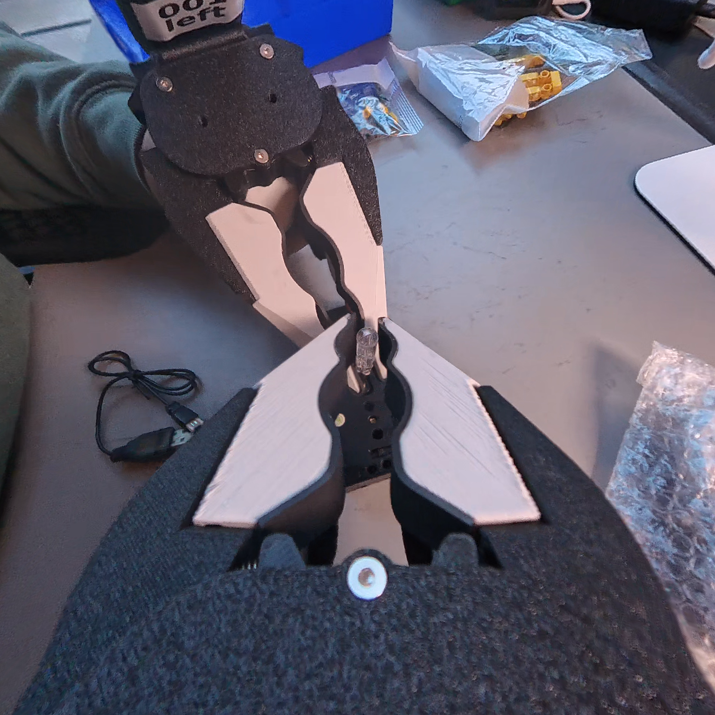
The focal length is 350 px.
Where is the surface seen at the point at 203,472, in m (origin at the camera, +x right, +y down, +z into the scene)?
(-0.032, 0.024, 0.074)

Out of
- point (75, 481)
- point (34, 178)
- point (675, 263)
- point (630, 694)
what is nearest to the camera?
point (630, 694)

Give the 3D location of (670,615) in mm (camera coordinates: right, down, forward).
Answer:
(47, 38, 50)

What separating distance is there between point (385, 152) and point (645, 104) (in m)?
0.252

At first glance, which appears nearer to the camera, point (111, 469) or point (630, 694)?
point (630, 694)

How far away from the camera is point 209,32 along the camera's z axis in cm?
13.9

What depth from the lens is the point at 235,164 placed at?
147 mm

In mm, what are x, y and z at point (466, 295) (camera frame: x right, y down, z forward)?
(78, -45, 242)

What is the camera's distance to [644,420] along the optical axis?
178 millimetres

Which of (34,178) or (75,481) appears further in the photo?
(34,178)

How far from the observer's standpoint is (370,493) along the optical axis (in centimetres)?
19.2

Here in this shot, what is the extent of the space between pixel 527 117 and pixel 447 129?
0.254 ft

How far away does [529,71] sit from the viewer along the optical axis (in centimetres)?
31.5

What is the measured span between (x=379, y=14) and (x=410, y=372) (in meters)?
0.487

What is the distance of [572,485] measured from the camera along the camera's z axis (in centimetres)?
6.8

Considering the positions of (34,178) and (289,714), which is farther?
(34,178)

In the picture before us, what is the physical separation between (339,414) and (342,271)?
0.087 metres

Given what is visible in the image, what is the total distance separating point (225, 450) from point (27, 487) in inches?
8.61

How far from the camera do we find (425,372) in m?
0.101

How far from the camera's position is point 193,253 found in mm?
284

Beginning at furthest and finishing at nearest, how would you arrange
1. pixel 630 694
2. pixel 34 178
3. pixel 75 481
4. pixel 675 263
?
pixel 34 178, pixel 675 263, pixel 75 481, pixel 630 694

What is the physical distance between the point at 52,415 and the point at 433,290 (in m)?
0.266

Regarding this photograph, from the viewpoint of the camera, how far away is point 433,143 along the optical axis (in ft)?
1.047
